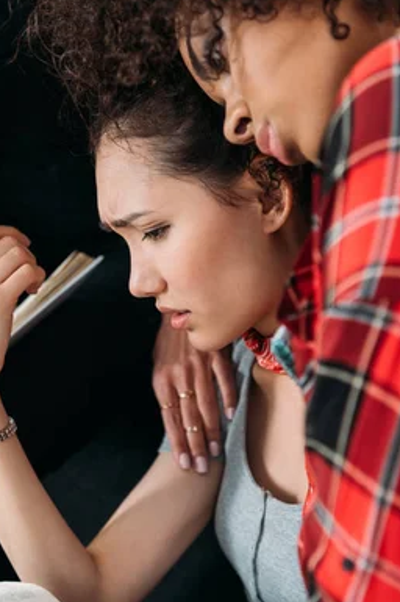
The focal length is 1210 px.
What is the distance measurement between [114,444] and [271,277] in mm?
672

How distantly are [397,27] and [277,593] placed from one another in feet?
2.01

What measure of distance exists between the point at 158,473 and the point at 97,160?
0.36m

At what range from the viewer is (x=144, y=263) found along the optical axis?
3.87 ft

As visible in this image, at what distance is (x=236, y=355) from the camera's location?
1.40 metres

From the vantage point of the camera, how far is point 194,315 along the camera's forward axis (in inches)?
46.5

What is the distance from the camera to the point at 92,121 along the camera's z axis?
1.23 meters

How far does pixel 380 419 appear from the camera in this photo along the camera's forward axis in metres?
0.67

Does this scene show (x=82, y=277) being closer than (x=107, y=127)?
No

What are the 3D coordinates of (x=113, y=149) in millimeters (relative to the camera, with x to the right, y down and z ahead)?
(-85, -148, 1191)

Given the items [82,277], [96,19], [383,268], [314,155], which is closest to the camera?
[383,268]

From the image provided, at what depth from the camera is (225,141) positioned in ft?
3.79

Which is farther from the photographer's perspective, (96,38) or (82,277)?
(82,277)

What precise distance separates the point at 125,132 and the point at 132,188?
0.06 m

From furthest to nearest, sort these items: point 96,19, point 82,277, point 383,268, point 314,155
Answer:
point 82,277, point 96,19, point 314,155, point 383,268

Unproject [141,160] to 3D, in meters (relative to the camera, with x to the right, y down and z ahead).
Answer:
(-0.06, -0.14, 1.17)

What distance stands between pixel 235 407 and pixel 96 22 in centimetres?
47

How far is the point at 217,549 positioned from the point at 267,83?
81 cm

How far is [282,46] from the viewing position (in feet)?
2.77

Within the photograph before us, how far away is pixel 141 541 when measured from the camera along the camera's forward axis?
1309mm

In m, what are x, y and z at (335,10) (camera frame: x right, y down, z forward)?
(0.09, -0.20, 0.84)

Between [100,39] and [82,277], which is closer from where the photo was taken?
[100,39]

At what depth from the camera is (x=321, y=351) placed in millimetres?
701
